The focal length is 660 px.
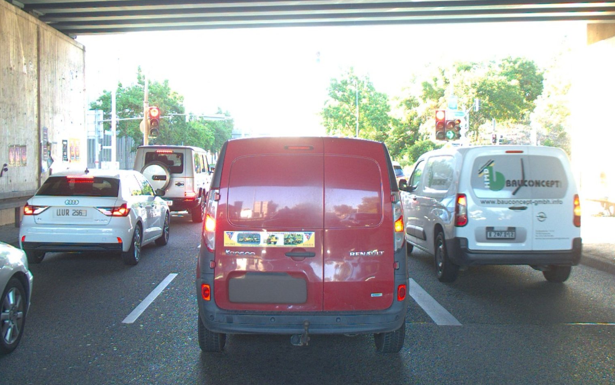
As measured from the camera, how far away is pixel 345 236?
16.8 ft

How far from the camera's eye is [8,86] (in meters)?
14.4

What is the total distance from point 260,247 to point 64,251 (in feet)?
18.1

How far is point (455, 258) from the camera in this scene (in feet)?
28.3

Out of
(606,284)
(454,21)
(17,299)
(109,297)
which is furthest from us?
(454,21)

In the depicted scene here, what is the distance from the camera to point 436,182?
981 centimetres

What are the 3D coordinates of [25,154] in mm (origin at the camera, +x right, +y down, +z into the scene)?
(-6643, -857, 15410)

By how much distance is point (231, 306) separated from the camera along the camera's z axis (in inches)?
199

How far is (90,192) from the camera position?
9.73 metres

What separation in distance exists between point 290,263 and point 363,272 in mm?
573

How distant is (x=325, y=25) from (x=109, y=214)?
424 inches

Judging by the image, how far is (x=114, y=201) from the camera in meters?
9.78

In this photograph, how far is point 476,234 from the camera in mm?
8254

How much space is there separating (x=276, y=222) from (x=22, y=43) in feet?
41.1

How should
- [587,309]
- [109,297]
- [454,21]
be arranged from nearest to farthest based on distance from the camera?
[587,309] < [109,297] < [454,21]

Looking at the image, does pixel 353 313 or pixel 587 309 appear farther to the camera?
pixel 587 309

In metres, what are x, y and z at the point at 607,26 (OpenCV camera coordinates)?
(8.67, -4.58, 18.90)

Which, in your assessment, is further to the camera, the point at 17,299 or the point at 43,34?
the point at 43,34

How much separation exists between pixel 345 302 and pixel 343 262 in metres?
0.30

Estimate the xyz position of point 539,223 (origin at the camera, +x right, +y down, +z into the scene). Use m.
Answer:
(2.88, 0.37, 8.20)

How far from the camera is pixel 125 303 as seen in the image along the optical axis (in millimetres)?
7469

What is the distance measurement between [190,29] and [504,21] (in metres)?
8.89
